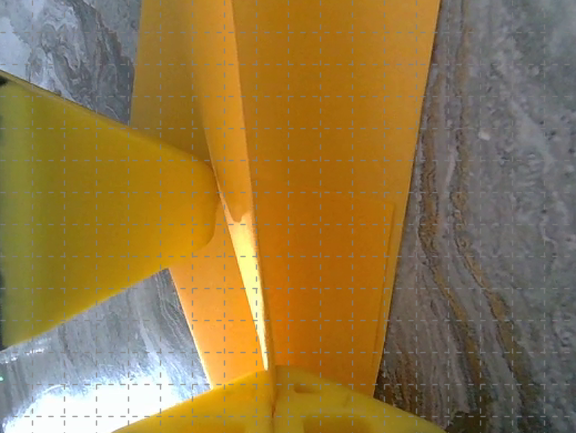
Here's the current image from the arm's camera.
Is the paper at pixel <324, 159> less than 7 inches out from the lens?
Yep.
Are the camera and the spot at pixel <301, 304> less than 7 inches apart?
Yep.
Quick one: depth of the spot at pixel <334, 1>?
3.6 inches.
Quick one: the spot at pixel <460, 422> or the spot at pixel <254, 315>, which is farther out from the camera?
The spot at pixel <254, 315>.
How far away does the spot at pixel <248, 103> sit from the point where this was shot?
4.2 inches.
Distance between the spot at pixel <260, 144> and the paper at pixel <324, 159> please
0.7 inches.
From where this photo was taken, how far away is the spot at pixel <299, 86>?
3.8 inches.
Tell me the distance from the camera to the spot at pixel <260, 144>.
4.1 inches.
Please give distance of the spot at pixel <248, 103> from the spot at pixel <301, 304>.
2.0 inches.
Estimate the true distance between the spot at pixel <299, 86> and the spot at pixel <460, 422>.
3.0 inches.
